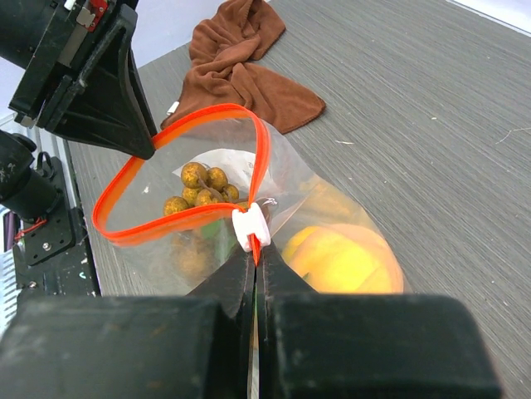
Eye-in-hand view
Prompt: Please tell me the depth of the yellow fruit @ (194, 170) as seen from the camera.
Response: 10.0 in.

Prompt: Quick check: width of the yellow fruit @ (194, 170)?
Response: I'd put it at 0.8 in.

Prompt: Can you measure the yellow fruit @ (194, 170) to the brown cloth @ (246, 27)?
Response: Just about 18.9 in.

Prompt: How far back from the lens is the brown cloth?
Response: Approximately 24.4 in.

